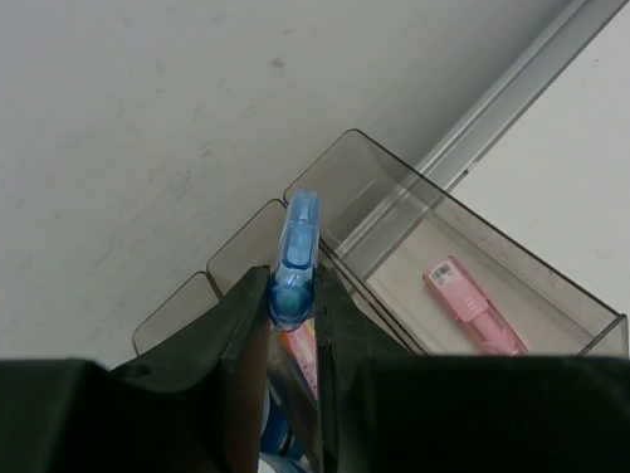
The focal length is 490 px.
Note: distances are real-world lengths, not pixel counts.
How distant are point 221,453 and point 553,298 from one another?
10.75 inches

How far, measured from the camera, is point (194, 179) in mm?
342

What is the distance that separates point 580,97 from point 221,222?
0.279m

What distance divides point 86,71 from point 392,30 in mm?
216

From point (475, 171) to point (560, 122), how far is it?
68 mm

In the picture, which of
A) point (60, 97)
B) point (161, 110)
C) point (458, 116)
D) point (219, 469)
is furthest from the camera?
point (458, 116)

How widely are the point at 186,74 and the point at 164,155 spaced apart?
55mm

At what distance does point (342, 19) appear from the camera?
337 millimetres

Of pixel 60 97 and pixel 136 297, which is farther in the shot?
pixel 136 297

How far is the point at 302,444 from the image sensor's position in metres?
0.284

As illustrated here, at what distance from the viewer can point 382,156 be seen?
1.205 ft

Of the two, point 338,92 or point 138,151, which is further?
point 338,92

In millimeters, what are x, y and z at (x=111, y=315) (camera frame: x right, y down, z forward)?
(-150, 58, 363)

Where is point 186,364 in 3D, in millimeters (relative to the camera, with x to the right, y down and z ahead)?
(-20, 20, 78)

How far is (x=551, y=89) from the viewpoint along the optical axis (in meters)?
0.370

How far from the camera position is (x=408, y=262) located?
0.362 meters

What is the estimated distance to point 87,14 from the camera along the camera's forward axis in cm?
25.9

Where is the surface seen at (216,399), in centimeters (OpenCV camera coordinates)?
(-1.3, 2.2, 6.6)

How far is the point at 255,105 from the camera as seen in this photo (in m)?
0.338

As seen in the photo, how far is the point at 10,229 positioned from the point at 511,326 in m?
0.310

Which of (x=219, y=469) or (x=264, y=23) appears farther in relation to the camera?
(x=264, y=23)

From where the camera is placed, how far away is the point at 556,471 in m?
0.030

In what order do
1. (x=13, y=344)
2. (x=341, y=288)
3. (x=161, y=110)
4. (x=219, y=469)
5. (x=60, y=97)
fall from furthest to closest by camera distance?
(x=13, y=344) > (x=161, y=110) > (x=60, y=97) > (x=341, y=288) > (x=219, y=469)
